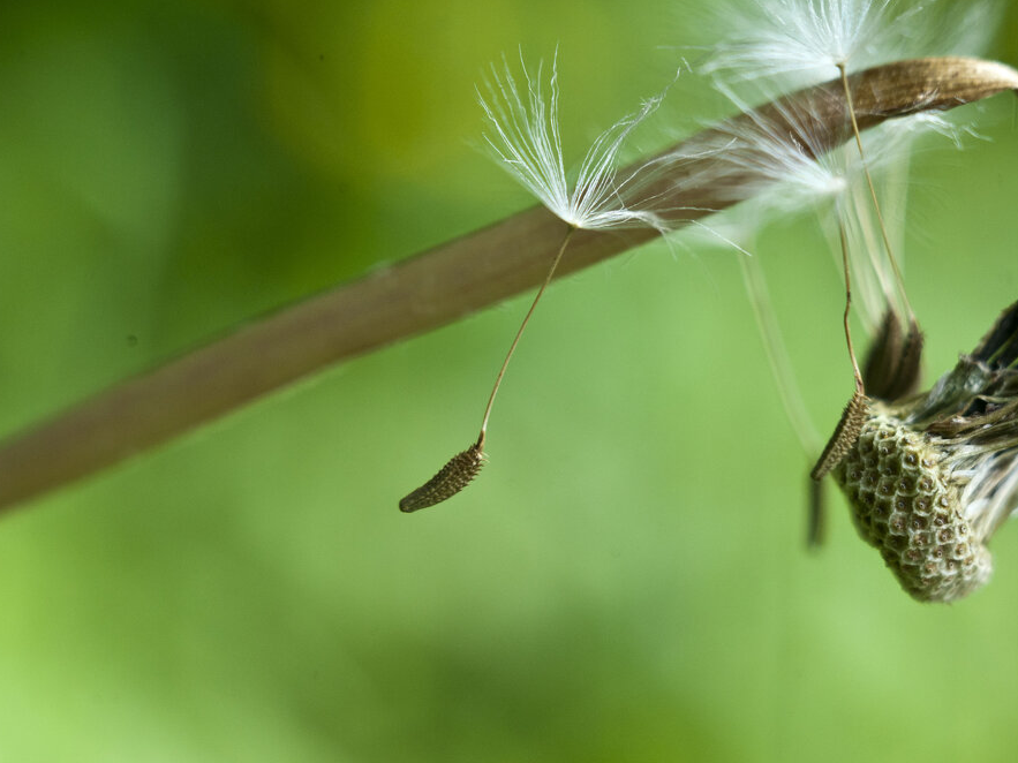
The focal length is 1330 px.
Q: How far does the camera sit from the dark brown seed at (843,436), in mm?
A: 51mm
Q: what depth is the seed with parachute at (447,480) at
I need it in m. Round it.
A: 0.05m
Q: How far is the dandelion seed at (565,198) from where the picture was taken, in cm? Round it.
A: 5cm
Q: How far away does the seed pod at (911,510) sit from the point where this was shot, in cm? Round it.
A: 5cm
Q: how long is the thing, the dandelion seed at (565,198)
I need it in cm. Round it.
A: 2cm
